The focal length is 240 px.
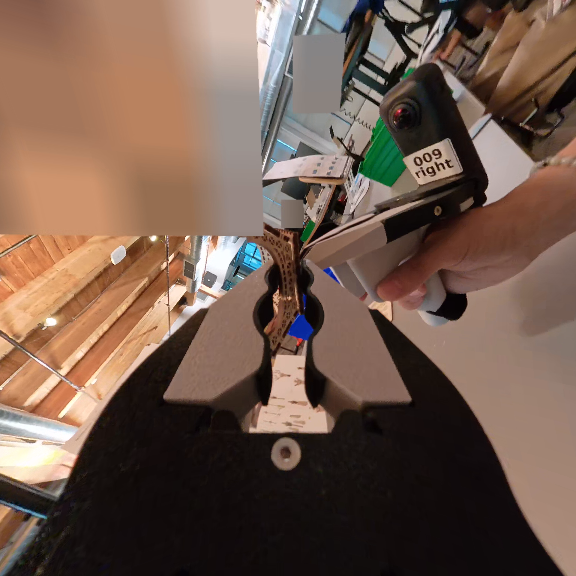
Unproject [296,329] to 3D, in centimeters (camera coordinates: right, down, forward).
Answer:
(2.8, 13.5, 78.6)

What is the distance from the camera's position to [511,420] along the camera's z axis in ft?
0.671

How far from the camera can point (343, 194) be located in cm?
460.0

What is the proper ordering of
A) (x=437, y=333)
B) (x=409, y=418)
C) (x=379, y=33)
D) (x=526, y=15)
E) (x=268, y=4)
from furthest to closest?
(x=379, y=33)
(x=268, y=4)
(x=526, y=15)
(x=437, y=333)
(x=409, y=418)

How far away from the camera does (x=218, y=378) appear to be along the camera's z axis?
0.229 feet

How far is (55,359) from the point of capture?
11.994ft

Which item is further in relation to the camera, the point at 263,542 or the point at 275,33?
the point at 275,33

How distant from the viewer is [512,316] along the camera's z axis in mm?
244

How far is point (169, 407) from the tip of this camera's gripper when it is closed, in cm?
10.5

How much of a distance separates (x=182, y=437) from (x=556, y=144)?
28.79 inches

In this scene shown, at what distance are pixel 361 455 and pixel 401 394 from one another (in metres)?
0.023

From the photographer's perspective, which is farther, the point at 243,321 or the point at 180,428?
the point at 243,321

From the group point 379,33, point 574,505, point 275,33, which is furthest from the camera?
point 379,33

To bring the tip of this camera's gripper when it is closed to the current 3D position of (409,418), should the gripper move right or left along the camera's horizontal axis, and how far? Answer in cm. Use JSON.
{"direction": "right", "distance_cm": 3.0}

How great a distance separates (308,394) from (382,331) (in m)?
0.034

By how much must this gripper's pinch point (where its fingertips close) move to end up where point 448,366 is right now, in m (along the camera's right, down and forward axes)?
(0.191, 0.107, 0.134)

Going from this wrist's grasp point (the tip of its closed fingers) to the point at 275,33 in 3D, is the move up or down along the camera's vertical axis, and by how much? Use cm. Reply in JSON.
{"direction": "up", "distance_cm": 449.2}

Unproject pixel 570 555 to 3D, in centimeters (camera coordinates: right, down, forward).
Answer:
(17.1, 16.2, 14.6)

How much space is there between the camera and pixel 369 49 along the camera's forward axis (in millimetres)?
4976

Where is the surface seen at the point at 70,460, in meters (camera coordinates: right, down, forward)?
(-4.246, 3.379, 4.721)

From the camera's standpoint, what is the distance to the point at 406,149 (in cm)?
21.0

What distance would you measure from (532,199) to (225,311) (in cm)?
22.4

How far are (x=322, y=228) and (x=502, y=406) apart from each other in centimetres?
368.7

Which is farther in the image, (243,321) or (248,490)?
(243,321)

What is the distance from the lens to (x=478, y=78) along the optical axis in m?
0.840

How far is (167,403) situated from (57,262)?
14.179ft

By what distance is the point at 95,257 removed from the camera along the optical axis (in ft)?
11.027
